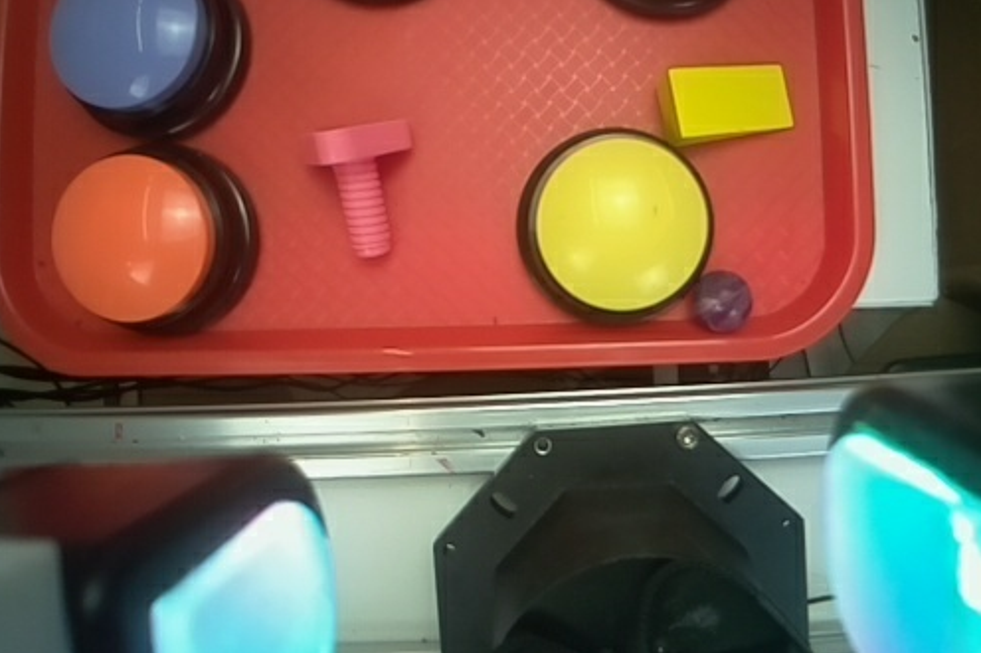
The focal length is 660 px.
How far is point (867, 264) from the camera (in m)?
0.290
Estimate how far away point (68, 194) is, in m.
0.269
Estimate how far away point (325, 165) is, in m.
0.266
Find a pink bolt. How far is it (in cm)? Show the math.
Pixel: (353, 151)
Edge pixels: (359, 125), (359, 256)
Size in pixels = 256 - 125 = 131 px
Real size ≈ 5.6 cm
Depth = focal length × real size / size in pixels = 660 × 5.6 / 131 = 28.2 cm
